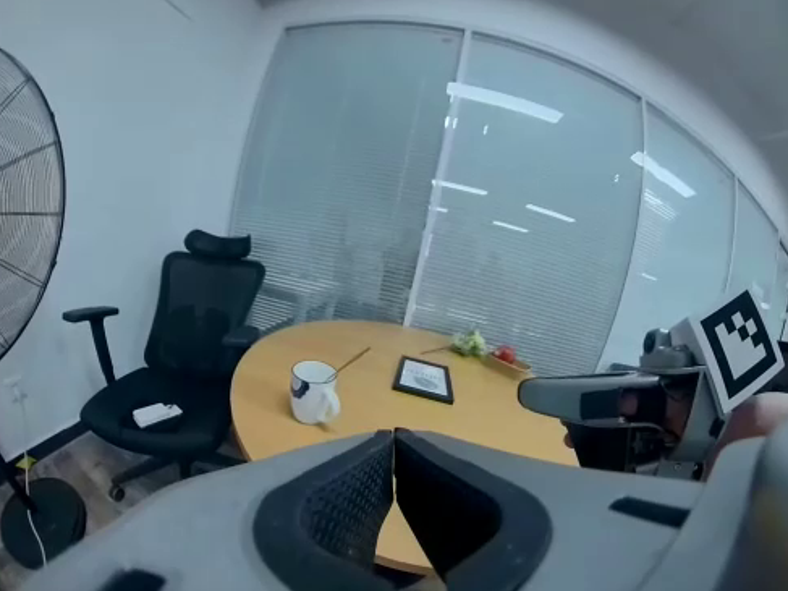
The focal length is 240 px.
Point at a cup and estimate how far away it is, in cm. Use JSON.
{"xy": [306, 405], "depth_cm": 37.4}
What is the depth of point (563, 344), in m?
1.05
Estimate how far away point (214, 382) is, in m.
0.85
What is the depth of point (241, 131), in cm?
104.8
